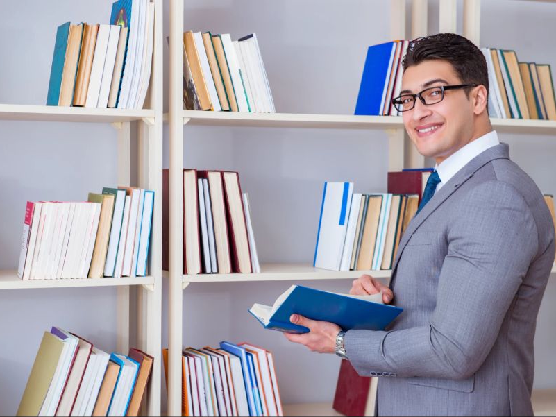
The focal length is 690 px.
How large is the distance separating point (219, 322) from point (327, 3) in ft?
4.13

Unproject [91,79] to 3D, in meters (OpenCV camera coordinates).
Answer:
(-0.53, -0.37, 1.95)

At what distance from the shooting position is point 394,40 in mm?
2462

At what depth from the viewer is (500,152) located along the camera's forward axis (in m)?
1.46

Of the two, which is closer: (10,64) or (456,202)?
(456,202)

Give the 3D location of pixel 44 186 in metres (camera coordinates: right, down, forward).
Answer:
(-0.79, -0.07, 2.31)

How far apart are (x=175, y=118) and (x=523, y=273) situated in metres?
1.11

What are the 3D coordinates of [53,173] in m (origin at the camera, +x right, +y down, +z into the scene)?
(-0.76, -0.12, 2.31)

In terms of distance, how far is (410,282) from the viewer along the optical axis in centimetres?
147

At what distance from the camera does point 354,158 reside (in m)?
2.63

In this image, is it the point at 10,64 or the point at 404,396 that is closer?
the point at 404,396

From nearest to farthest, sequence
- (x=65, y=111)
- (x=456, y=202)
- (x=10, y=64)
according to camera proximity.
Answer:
(x=456, y=202)
(x=65, y=111)
(x=10, y=64)

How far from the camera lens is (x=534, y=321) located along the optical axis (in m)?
1.48

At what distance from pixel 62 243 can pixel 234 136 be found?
0.81 m

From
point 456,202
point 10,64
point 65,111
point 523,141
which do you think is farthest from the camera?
point 523,141

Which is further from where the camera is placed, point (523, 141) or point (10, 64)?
point (523, 141)

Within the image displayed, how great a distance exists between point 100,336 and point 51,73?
2.97 feet

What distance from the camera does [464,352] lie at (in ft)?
4.28

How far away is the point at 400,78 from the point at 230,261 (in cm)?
81

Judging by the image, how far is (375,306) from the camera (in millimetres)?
1425

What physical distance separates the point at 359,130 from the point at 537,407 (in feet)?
3.93

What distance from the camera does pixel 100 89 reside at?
196 cm

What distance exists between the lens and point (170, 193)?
206cm
